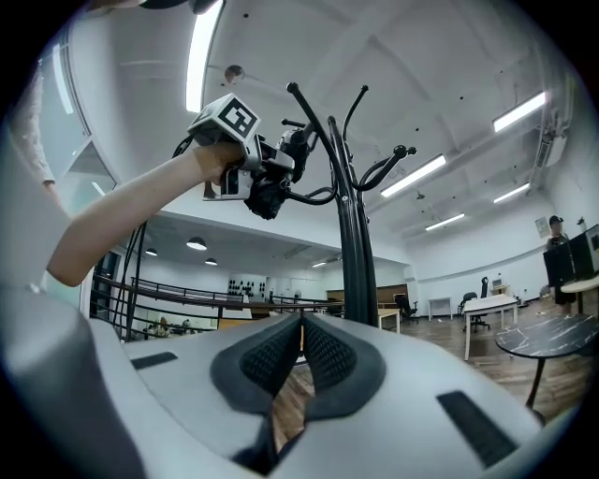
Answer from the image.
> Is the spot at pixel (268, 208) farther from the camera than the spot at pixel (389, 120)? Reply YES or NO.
NO
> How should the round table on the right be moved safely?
Lift it with both hands, keeping it level.
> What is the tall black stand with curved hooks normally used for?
It is normally used for hanging up coats, hats and bags.
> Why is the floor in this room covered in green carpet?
It isn't green carpet; the floor has a brown wood look.
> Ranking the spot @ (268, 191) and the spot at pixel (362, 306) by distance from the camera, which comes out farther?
I'd go with the spot @ (268, 191).
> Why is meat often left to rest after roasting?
Resting lets the juices settle, so less of them run out when the meat is cut.
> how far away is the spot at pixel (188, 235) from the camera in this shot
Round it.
The depth is 426 centimetres.
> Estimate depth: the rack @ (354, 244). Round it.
Its depth is about 24 centimetres.
